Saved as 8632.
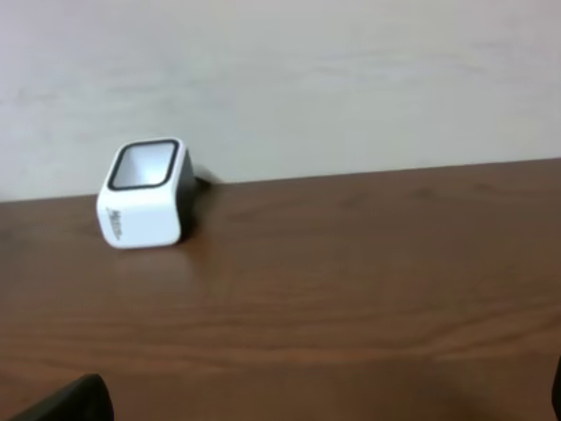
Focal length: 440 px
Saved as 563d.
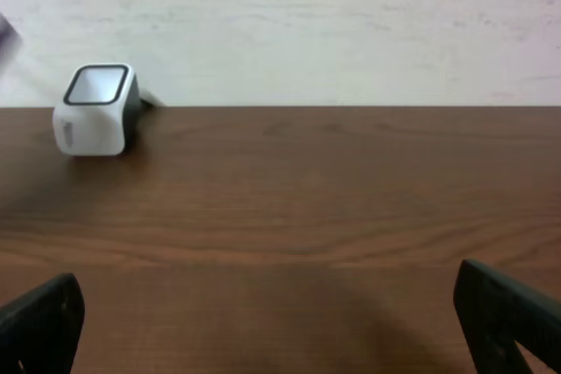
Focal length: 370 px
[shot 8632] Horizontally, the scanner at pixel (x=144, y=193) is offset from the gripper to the left.
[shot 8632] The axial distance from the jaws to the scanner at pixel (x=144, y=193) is 0.368 metres.
